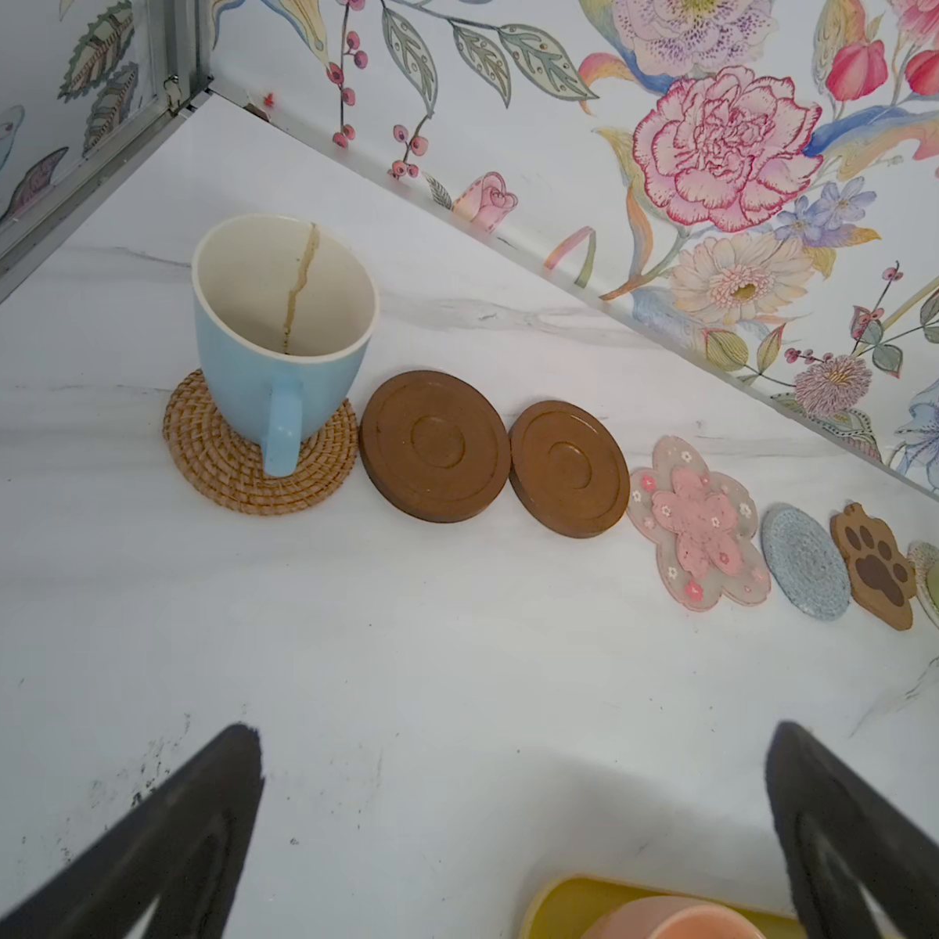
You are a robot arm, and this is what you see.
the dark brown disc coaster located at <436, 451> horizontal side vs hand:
left
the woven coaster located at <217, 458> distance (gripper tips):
27.2 centimeters
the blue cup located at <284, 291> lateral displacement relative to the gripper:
left: 12.5 centimeters
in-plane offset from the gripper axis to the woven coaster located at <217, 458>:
left: 16.6 centimeters; down: 4.8 centimeters
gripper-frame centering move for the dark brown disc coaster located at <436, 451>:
left: 5.0 centimeters; down: 7.5 centimeters
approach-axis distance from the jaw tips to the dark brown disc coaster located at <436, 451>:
27.0 centimeters
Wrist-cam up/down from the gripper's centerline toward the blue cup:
up
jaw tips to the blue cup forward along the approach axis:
24.4 centimeters
